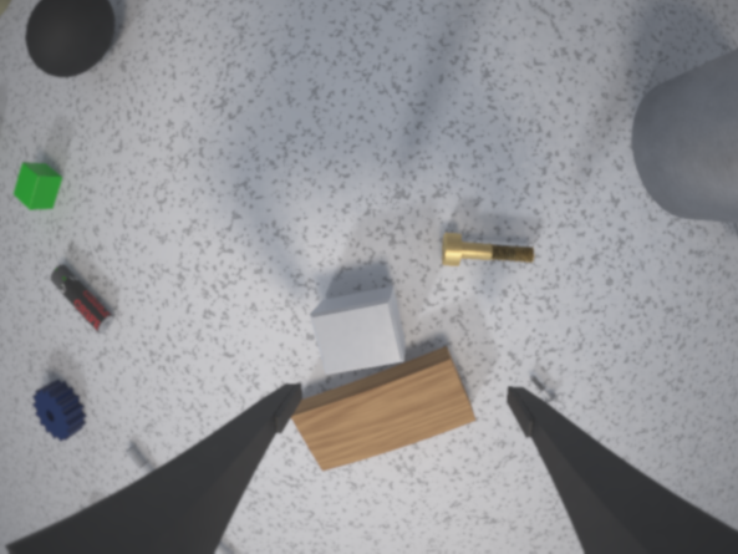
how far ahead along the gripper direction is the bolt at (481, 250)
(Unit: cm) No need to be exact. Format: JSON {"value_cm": 4}
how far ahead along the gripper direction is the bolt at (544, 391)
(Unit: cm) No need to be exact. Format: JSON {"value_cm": 5}
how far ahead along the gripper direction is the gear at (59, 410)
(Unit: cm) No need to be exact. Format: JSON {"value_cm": 4}
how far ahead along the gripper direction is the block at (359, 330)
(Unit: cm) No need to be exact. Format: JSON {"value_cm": 3}
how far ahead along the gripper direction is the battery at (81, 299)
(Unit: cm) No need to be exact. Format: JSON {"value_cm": 5}
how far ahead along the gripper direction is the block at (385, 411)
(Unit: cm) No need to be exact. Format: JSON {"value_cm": 4}
